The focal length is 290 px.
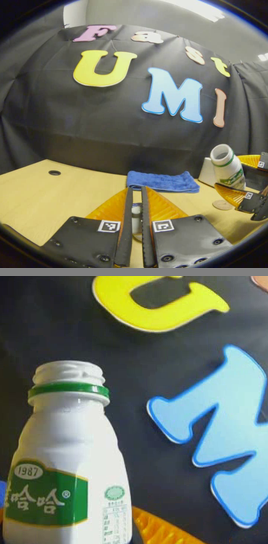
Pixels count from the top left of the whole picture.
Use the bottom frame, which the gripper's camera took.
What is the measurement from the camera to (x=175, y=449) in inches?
19.81

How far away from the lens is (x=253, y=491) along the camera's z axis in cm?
47.0

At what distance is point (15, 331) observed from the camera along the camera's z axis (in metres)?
0.593

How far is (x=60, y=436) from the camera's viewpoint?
10.3 centimetres

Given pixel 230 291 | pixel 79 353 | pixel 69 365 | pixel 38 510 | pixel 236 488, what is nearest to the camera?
pixel 38 510

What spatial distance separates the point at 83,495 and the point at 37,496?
0.058ft

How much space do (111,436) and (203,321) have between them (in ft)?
1.894

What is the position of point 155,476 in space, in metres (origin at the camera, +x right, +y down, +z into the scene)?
(0.043, 0.136, 0.488)

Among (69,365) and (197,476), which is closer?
(69,365)

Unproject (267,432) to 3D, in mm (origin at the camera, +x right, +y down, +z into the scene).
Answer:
(274, 54, 511)

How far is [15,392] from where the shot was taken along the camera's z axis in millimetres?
578

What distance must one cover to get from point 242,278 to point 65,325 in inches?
21.75

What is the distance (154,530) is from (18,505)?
0.061 meters

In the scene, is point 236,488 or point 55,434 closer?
point 55,434

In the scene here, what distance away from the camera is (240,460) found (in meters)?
0.492

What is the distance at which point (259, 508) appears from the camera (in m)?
0.460

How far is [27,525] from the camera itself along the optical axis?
0.301ft
